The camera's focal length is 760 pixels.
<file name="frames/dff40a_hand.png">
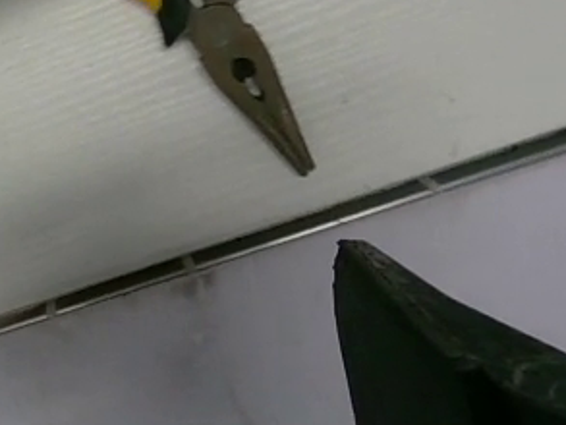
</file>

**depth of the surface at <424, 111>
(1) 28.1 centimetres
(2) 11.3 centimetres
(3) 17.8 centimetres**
1

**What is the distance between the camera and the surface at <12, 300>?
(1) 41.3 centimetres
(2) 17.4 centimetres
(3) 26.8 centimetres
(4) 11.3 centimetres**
3

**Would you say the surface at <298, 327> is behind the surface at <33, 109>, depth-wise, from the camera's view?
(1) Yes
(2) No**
1

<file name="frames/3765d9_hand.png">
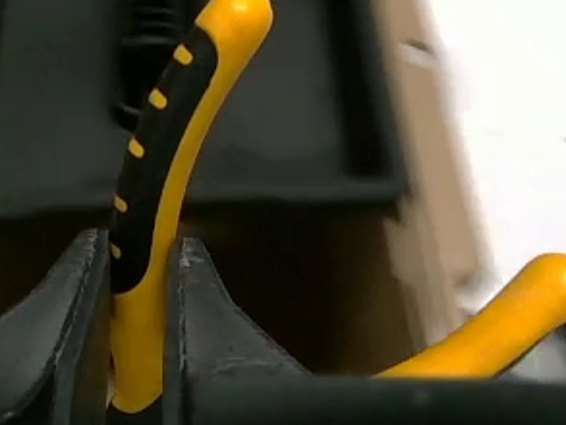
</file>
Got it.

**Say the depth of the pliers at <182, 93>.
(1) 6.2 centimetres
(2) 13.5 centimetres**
2

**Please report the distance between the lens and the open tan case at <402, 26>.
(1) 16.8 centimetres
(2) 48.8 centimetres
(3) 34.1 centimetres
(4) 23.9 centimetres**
3

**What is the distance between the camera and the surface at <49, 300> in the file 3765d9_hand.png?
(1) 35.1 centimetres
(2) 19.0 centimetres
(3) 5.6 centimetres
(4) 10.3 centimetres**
4

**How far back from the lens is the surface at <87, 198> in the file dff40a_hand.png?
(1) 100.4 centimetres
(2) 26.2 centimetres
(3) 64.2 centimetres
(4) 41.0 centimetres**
2

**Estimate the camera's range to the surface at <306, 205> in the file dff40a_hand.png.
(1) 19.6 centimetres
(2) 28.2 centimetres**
2

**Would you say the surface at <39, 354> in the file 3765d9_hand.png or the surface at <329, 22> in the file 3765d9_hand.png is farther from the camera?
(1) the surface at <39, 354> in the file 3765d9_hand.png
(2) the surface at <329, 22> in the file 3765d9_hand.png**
2

